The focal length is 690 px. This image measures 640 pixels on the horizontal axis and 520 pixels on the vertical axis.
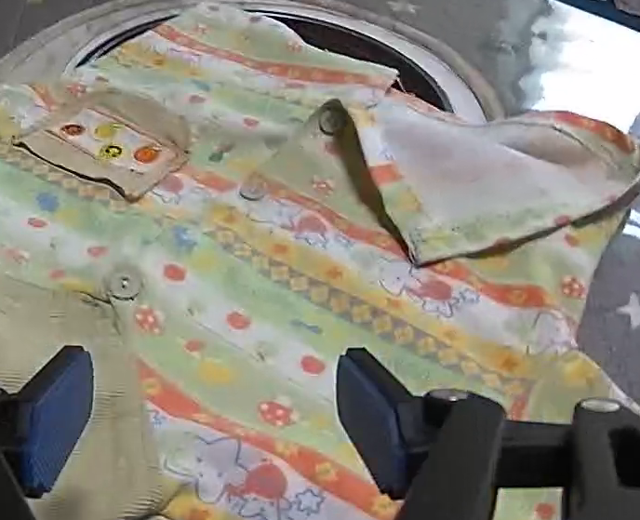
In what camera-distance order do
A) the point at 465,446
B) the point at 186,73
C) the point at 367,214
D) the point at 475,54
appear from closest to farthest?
the point at 465,446 → the point at 367,214 → the point at 186,73 → the point at 475,54

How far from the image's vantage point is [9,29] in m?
0.437

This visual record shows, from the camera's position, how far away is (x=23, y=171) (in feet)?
1.053

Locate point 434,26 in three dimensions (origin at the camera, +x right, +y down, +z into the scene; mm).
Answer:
(96, -184, 528)

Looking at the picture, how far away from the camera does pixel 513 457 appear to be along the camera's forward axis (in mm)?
94

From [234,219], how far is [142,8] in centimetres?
25.5

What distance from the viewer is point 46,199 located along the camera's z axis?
311mm

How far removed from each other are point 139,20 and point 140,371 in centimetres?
31.8

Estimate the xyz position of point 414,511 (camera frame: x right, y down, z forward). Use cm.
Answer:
(1.1, 2.7, 7.1)

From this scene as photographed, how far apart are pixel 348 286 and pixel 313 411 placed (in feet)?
0.219

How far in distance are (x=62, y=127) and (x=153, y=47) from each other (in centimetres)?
11.3

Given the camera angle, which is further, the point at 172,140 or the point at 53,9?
the point at 53,9

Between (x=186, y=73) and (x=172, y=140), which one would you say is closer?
(x=172, y=140)

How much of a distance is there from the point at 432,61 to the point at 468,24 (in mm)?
86

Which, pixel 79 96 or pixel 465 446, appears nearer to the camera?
pixel 465 446

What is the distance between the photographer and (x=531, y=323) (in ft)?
0.952

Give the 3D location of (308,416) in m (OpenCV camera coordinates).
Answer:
(-0.003, 0.057, 0.247)

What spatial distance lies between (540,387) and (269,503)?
11.9cm

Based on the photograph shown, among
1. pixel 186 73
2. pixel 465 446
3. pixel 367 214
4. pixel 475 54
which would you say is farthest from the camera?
pixel 475 54

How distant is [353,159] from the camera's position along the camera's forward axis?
37.0 centimetres

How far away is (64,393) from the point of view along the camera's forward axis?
0.115 m

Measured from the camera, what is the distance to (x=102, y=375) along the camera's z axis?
0.766 ft

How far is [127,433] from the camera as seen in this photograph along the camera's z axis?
0.221 meters
